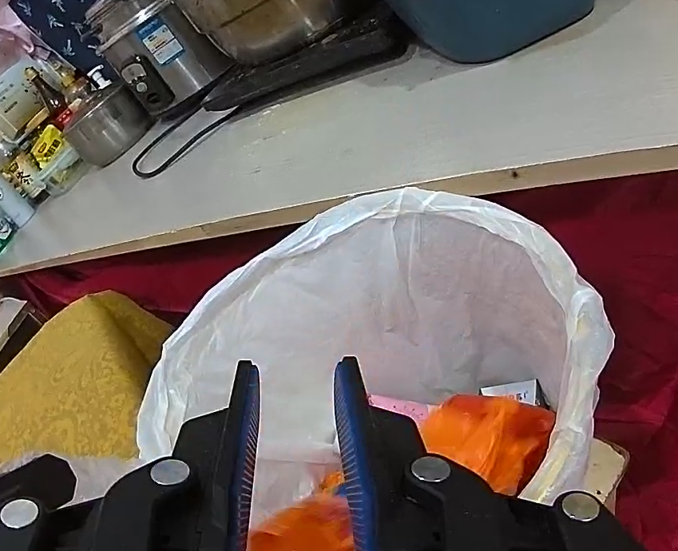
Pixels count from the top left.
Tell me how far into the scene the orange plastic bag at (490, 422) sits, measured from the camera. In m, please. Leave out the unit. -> 0.280
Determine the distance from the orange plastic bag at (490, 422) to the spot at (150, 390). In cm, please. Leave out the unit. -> 21.0
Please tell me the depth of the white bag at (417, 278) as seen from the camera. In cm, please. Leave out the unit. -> 34.3
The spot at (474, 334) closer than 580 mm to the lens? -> yes
